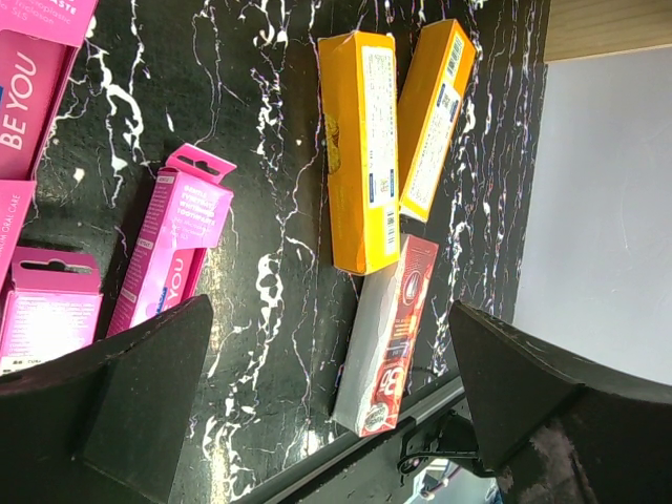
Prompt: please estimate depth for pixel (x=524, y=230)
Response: 72.3cm

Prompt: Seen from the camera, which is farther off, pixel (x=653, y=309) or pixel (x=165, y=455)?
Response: pixel (x=653, y=309)

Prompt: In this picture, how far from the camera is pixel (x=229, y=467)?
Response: 32.2cm

